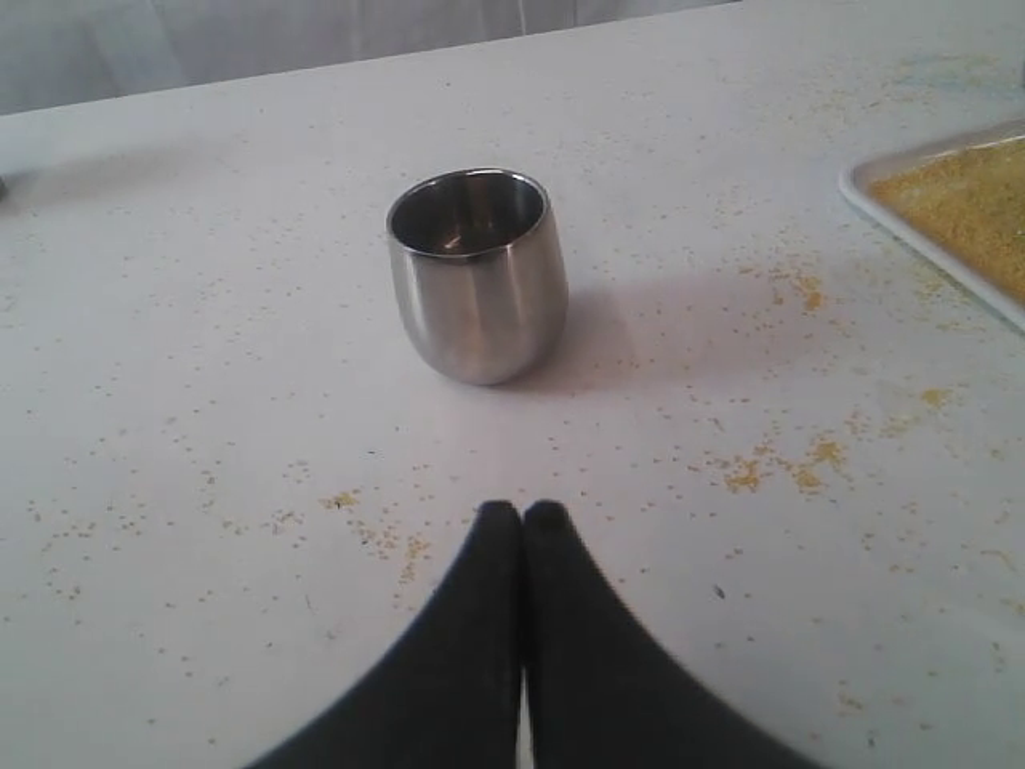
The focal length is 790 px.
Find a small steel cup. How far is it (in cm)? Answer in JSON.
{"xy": [478, 273], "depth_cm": 30.4}
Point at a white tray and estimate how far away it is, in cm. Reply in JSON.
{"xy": [856, 180], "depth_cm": 43.8}
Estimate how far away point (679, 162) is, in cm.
48.2
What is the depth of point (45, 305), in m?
0.44
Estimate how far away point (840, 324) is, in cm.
35.7
